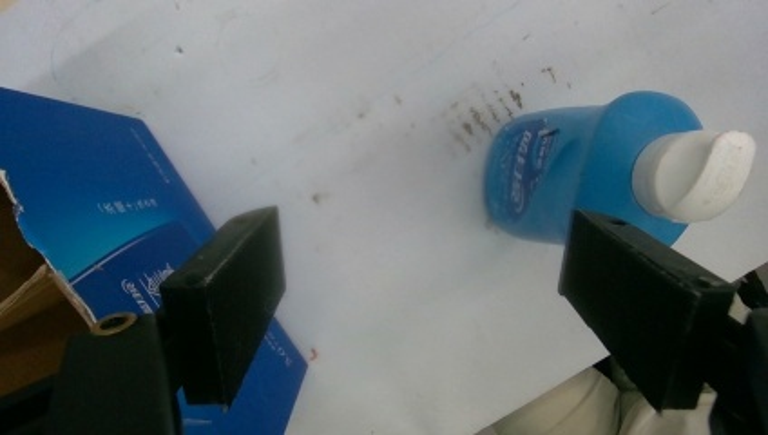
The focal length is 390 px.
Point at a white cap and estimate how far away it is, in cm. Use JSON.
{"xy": [694, 164], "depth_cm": 13.1}
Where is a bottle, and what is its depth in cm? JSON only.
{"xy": [622, 158], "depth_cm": 15.5}
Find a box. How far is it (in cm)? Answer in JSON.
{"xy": [105, 223], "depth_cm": 20.5}
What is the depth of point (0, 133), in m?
0.175
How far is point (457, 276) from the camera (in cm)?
33.5
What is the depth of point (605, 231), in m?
0.090
